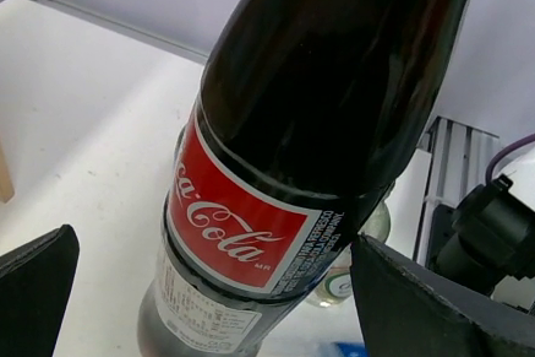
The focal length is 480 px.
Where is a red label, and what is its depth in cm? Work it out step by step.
Location: (241, 234)
Edges: (175, 177), (289, 262)
Apparent size = √((289 − 175)² + (262 − 177)²) = 142 px
Real size ≈ 4.2 cm
Distance from the camera = focal length × real size ÷ apparent size = 480 × 4.2 ÷ 142 = 14.2 cm
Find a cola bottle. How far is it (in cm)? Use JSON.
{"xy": [326, 66], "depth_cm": 9.6}
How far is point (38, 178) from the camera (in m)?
0.54
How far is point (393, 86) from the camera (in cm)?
9.7
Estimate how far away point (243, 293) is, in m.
0.15
